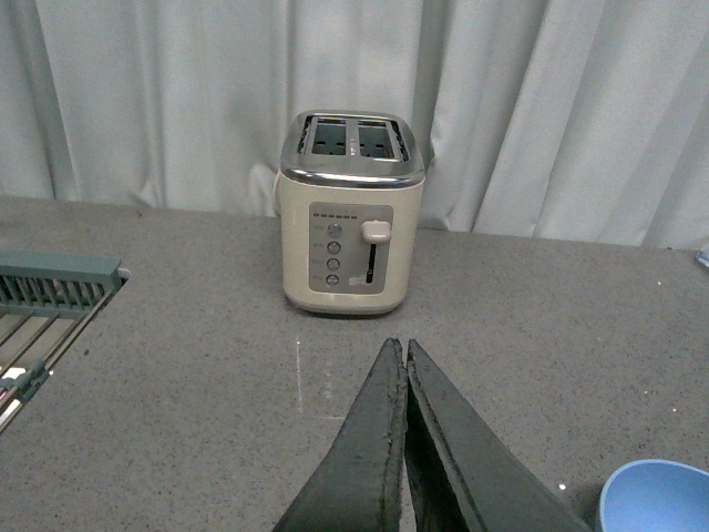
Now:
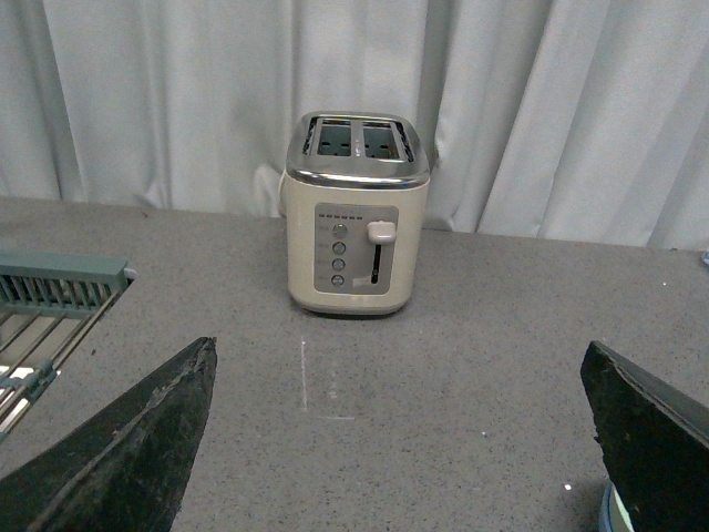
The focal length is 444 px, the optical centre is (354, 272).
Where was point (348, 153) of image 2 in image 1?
[343, 152]
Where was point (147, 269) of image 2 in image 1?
[142, 269]
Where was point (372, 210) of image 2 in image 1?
[367, 209]
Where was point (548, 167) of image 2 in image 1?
[544, 166]
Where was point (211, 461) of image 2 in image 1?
[204, 462]
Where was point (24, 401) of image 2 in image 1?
[16, 402]
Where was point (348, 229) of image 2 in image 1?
[343, 229]
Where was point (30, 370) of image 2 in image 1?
[22, 371]
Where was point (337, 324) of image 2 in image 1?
[332, 323]
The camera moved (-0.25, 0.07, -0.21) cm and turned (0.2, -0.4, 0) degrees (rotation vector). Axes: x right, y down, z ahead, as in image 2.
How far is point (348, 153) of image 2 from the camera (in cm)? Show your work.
Match in image 1: (343, 152)
Lens distortion: small
With the camera's turn undone = (343, 152) rotated by (-0.2, 0.4, 0) degrees = (346, 154)
Disparity in x = 346 - 348 = -2 px, too small to triangulate
Depth by eye ≈ 49.9 cm
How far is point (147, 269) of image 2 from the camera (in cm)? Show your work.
Match in image 1: (142, 269)
Lens distortion: small
With the camera's turn undone = (142, 269) rotated by (-0.2, 0.4, 0) degrees = (146, 271)
Disparity in y = 271 - 269 = 2 px, too small to triangulate
Depth by eye ≈ 59.4 cm
